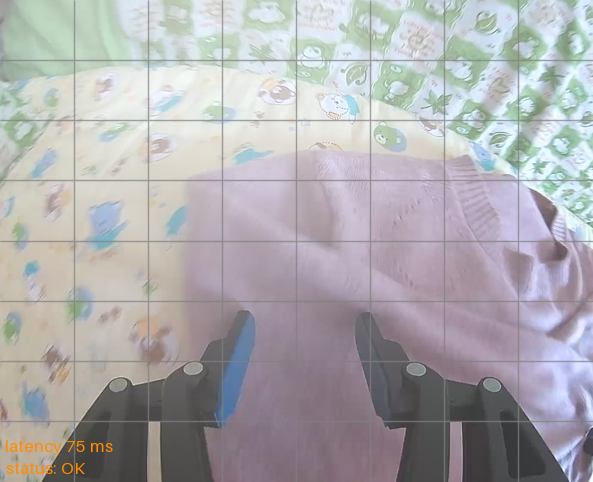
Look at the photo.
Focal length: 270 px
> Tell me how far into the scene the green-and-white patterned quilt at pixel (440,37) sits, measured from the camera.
14.9 centimetres
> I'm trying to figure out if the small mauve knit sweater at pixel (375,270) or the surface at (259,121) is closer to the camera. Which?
The small mauve knit sweater at pixel (375,270)
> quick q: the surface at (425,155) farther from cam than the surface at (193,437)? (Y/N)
Y
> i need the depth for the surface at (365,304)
12.2 centimetres
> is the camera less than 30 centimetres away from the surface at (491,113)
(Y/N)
Y
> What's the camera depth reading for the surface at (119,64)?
19.4 centimetres
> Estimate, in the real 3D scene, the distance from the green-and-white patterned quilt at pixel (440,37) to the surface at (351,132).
12.2 centimetres
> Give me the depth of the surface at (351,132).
20.3 centimetres
